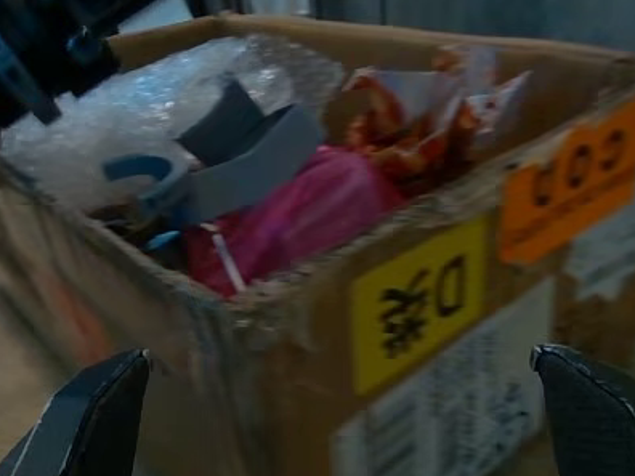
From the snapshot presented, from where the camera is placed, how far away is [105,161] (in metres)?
0.32

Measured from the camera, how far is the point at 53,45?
0.926 ft

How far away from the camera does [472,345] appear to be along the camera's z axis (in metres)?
0.23

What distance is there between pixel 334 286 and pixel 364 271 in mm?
11

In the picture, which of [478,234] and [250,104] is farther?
[250,104]

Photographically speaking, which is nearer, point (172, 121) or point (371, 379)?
point (371, 379)

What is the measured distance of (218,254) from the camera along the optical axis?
0.29 metres

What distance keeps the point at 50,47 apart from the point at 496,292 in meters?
0.21

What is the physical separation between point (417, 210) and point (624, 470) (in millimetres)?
114

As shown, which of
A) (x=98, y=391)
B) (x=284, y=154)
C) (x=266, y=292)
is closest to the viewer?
(x=98, y=391)

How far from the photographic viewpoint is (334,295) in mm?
173

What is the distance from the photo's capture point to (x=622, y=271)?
28.7 centimetres

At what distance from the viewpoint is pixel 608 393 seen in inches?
3.40

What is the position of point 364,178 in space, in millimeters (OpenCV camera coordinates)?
(21, -26, 294)

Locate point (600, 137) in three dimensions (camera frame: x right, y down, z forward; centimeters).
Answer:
(9.6, -3.4, 22.8)

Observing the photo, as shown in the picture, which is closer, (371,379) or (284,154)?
(371,379)

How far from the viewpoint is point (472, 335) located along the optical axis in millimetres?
224

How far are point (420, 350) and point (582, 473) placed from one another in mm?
115

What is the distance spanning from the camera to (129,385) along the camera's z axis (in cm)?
9.2

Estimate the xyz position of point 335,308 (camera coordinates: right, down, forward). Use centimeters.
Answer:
(0.5, 1.9, 17.5)

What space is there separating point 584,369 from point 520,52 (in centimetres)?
25.1

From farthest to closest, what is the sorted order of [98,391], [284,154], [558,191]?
[284,154]
[558,191]
[98,391]

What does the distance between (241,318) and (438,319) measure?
0.08 m
